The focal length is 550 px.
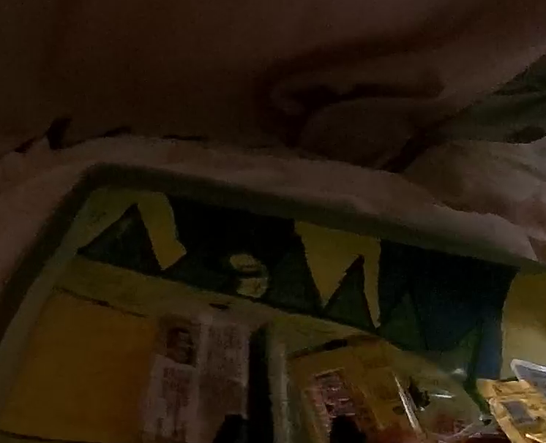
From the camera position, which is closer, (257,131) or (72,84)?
(72,84)

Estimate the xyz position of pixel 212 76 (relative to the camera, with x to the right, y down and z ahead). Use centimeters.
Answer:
(-5.8, -14.1, 51.3)

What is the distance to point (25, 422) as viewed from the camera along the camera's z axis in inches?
7.18

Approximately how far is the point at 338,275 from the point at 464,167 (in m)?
0.247

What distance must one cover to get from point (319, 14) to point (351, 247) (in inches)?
10.26

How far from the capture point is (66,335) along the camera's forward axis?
0.745 feet

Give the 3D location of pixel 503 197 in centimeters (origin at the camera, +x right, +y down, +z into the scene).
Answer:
(19.7, -2.5, 43.9)

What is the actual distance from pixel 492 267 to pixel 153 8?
14.13 inches

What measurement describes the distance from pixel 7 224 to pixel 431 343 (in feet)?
0.771

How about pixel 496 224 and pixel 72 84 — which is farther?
pixel 72 84

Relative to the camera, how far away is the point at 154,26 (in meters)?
0.471

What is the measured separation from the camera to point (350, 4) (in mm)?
476

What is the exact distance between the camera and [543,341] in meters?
0.313

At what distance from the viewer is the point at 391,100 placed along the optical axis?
51.7 centimetres

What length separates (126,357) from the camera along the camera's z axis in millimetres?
227

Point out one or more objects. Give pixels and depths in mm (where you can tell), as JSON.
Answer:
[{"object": "flat yellow packet", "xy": [80, 366], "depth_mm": 215}, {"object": "long narrow stick-shaped pack", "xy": [277, 411]}, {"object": "shallow tray", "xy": [6, 344], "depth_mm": 194}]

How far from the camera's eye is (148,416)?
17.7 centimetres

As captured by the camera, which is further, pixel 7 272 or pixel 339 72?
pixel 339 72
